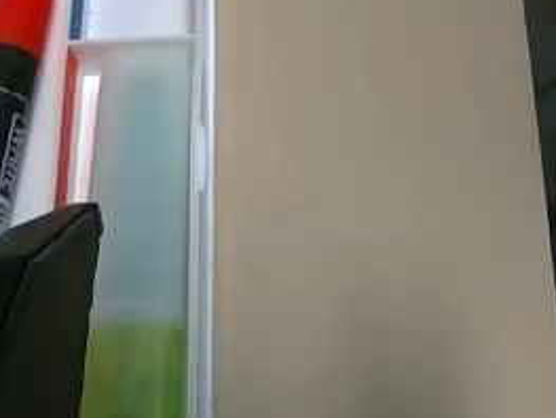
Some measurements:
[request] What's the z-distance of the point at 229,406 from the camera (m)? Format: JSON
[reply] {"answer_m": 0.205}
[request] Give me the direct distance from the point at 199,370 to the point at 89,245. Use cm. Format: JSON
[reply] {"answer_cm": 8.9}
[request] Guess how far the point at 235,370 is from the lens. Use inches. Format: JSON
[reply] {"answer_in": 8.2}
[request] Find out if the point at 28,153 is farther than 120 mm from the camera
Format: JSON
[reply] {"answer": true}
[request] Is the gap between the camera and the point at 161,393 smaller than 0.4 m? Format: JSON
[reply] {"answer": true}
